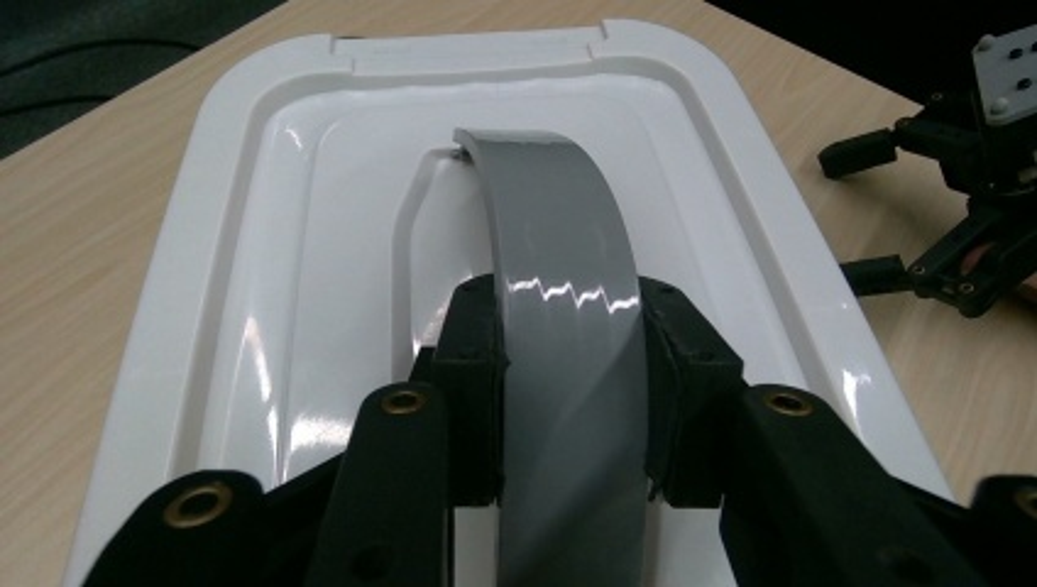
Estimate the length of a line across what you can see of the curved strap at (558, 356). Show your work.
True size ≈ 2.1 cm
Endpoints: (510, 361), (641, 348)
Size in the image = sqrt((641 - 510)^2 + (361 - 348)^2) = 132 px
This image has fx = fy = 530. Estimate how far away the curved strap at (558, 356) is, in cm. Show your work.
Depth = focal length * true size / size in the image = 530 * 2.1 / 132 = 8.4 cm
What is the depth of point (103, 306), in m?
0.280
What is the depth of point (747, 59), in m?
0.418
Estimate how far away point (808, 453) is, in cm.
6.1
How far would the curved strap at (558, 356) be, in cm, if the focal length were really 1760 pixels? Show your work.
Depth = focal length * true size / size in the image = 1760 * 2.1 / 132 = 28.0 cm
